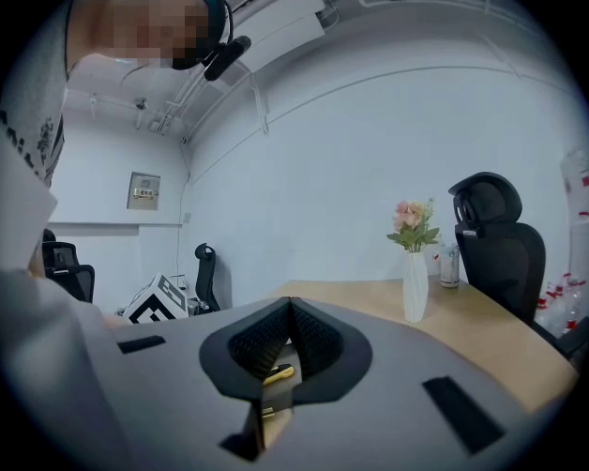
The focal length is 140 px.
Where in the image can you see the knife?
(278, 373)

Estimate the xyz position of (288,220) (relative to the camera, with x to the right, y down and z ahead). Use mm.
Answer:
(-45, -107, 1025)

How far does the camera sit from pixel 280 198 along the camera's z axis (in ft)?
3.450

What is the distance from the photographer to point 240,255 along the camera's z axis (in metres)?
1.303

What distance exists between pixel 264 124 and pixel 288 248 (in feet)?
3.794

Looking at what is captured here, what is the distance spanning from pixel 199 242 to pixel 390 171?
2.233 m

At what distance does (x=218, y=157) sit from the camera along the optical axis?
1.502 m

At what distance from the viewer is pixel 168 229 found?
5.590 ft

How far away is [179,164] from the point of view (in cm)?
181.6

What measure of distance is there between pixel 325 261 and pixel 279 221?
455 millimetres

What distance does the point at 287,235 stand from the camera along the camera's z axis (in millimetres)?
1035

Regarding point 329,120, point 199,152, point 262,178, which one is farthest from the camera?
point 199,152

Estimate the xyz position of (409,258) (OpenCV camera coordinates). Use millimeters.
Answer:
(321, 66, 331)

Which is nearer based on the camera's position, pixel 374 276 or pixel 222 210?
pixel 374 276

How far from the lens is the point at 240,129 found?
1.291 metres

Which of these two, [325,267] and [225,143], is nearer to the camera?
[325,267]

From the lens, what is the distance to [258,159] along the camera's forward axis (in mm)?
1162

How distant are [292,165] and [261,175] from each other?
312 mm
